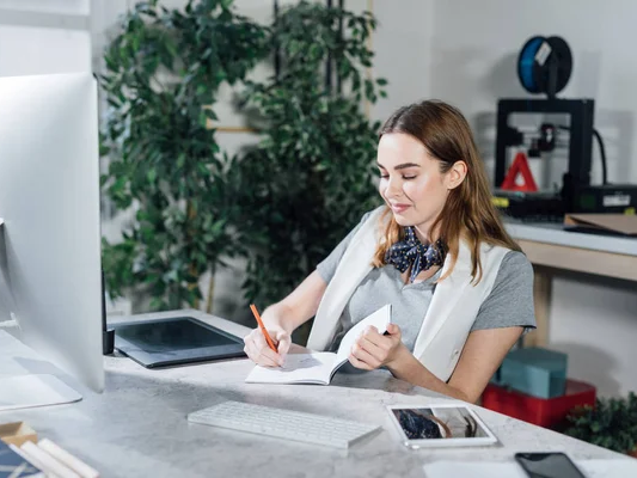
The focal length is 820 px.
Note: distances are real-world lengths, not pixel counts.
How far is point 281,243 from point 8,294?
1.99m

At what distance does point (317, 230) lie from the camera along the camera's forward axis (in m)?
3.26

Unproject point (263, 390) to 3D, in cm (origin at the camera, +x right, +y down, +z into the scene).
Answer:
(-9, 25, 134)

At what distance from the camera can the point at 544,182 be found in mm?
3353

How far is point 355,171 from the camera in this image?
3122 millimetres

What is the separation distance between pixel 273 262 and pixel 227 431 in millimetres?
2118

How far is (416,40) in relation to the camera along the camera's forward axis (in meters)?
3.83

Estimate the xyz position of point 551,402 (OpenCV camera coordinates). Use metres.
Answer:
(0.79, 0.55, 2.77)

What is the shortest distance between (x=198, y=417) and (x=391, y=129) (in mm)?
834

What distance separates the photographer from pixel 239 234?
3294mm

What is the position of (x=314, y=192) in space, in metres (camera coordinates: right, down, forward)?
(-0.01, -0.19, 3.32)

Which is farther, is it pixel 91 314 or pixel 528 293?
pixel 528 293

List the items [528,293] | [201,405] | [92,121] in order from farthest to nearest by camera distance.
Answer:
[528,293]
[201,405]
[92,121]

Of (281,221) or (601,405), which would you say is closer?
(601,405)

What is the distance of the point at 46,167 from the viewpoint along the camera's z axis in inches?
43.9

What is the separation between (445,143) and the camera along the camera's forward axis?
1.73 meters

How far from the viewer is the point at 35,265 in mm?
1174

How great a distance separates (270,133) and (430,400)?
1957mm

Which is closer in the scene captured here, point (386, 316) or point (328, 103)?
point (386, 316)

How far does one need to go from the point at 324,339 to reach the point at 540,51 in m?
1.68

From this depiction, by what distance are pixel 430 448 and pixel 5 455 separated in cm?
53

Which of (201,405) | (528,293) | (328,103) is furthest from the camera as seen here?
(328,103)

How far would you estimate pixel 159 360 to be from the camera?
149cm
